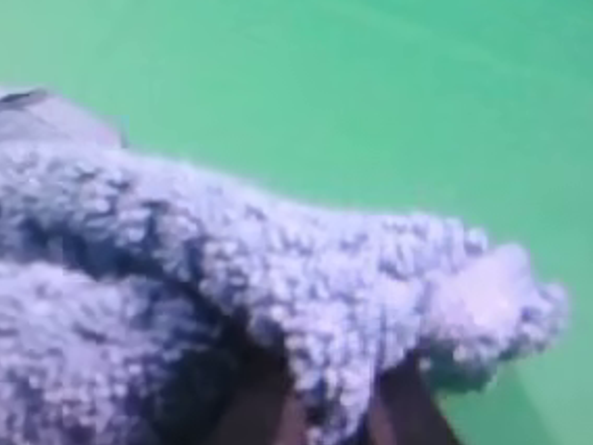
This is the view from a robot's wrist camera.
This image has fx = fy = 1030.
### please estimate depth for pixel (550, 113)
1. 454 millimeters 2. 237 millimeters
1

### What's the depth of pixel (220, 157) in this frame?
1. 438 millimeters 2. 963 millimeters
1

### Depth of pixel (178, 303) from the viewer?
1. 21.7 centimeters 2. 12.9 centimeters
2

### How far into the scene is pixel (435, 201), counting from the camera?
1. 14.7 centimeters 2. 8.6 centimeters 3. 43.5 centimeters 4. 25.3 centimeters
3

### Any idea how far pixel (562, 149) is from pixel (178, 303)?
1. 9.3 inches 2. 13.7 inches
2

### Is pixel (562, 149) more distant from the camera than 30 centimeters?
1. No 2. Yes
2

